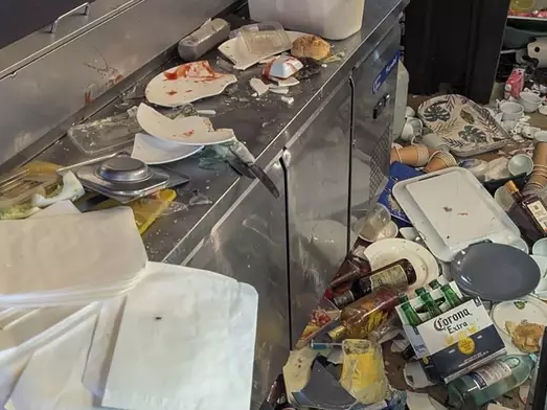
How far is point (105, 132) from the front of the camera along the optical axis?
1.17 meters

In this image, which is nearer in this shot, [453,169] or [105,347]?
[105,347]

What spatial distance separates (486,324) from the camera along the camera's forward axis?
62.5 inches

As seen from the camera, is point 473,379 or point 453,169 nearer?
point 473,379

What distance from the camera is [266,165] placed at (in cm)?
115

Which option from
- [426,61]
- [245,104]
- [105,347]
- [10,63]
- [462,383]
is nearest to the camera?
[105,347]

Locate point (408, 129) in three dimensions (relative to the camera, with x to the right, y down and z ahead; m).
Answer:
(0.49, -0.27, 2.43)

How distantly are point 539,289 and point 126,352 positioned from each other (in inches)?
53.0

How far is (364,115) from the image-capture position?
5.47ft

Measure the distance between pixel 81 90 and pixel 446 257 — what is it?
1150mm

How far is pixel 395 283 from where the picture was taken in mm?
1770

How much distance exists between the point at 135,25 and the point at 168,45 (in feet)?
0.41

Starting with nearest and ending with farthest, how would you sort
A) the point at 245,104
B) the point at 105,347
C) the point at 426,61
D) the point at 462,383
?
1. the point at 105,347
2. the point at 245,104
3. the point at 462,383
4. the point at 426,61

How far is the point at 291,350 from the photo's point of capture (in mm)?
1593

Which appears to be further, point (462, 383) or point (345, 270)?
point (345, 270)

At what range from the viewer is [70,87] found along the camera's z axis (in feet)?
3.74

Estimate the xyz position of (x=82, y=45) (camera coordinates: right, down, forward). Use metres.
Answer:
(-0.32, -0.27, 1.14)

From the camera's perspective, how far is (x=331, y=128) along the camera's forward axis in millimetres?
1451

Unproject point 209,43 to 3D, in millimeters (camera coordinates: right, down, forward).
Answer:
(-135, -341, 1427)

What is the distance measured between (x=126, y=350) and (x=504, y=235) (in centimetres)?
144

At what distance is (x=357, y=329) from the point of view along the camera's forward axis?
5.45ft

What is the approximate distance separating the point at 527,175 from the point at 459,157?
25 centimetres

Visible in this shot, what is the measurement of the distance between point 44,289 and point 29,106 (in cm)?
38
